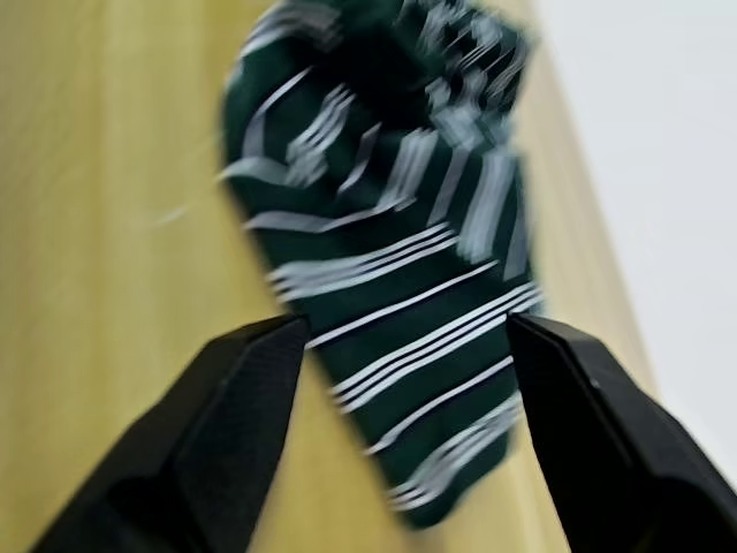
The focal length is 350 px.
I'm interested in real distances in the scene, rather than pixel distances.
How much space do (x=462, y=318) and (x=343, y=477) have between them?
0.107 m

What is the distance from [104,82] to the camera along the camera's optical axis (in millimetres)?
153

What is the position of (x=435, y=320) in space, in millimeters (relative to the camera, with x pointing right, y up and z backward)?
(35, -16, -198)

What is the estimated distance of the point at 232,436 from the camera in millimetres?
62

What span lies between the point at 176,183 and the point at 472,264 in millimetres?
164

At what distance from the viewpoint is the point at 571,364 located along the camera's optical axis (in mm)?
65

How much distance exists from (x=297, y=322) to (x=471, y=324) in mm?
142

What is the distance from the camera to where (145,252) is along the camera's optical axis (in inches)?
5.55

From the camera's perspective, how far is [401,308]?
19.1 centimetres

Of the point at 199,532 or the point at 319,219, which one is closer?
the point at 199,532

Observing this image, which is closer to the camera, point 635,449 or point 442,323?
point 635,449

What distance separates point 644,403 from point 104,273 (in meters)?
0.166

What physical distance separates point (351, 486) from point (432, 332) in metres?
0.087

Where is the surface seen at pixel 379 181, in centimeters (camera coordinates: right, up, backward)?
(0.3, 6.4, -20.0)

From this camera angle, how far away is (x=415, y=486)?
0.173m

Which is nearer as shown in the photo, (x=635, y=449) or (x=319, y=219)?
(x=635, y=449)

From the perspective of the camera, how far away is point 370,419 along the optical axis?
0.564 feet

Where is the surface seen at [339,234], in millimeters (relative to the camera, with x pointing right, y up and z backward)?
(-19, 31, -186)

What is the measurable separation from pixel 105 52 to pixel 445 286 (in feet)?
0.659

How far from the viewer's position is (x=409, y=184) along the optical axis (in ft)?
0.671

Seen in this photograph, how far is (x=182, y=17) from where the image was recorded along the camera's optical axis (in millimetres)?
174
